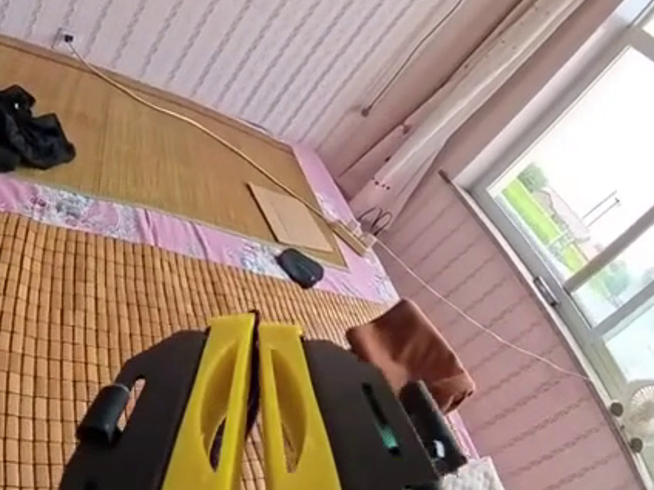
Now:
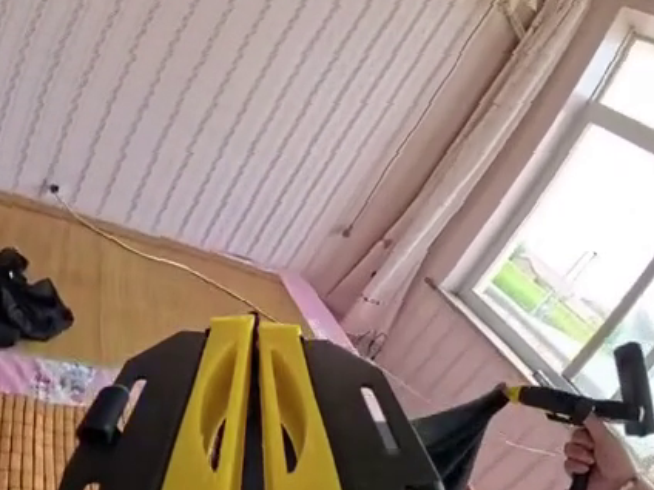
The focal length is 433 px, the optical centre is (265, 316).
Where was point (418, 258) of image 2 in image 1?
[435, 149]
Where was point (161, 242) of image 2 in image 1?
[173, 98]
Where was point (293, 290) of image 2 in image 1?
[305, 165]
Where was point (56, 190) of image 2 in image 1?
[70, 40]
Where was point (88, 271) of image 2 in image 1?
[95, 115]
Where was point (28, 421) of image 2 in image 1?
[19, 236]
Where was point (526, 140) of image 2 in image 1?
[560, 49]
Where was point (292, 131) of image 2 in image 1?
[318, 1]
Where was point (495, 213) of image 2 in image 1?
[519, 115]
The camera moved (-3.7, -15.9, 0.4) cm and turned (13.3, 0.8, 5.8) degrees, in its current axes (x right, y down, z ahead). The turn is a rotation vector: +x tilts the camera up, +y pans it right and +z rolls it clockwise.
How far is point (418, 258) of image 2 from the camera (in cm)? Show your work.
In image 1: (435, 149)
Lens distortion: too large to triangulate
Estimated depth ~ 247.4 cm
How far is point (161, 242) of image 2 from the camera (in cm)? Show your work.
In image 1: (173, 98)
Lens distortion: too large to triangulate
Estimated depth ~ 199.2 cm
